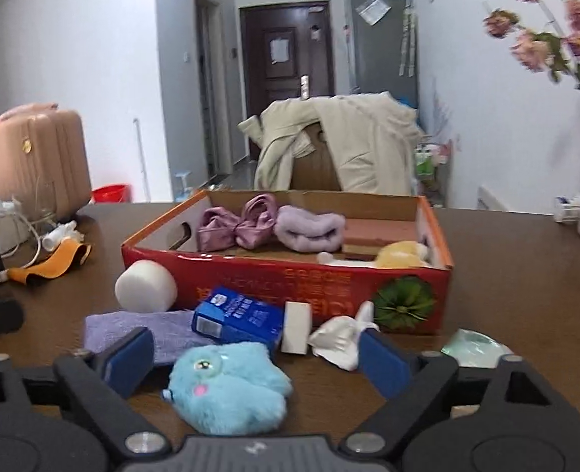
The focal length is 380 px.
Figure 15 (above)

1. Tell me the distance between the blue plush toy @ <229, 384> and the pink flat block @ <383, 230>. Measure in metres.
0.31
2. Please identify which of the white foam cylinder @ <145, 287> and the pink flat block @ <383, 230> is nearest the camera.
white foam cylinder
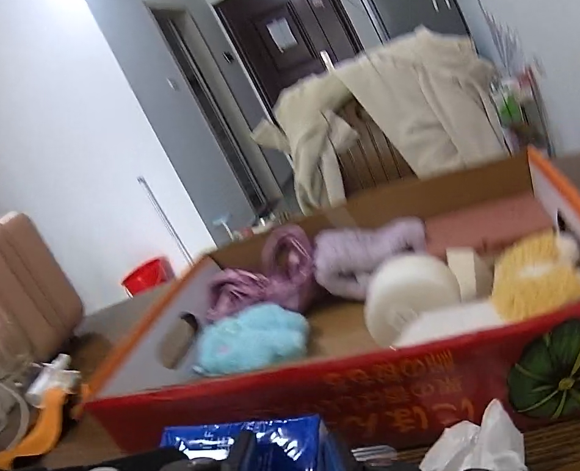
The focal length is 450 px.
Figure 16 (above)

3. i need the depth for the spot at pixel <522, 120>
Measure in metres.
1.65
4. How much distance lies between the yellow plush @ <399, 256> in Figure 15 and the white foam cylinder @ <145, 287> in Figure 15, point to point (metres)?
0.25
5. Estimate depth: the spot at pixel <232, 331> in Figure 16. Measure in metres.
0.33
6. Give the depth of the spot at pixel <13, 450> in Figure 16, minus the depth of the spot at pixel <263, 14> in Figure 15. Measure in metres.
-3.75
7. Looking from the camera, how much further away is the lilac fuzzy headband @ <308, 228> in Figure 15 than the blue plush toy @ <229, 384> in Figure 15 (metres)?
0.26
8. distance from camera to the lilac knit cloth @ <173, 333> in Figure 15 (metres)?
0.29
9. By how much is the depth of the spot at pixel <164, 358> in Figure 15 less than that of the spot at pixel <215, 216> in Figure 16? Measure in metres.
2.75
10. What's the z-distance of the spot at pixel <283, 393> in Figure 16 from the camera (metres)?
0.20
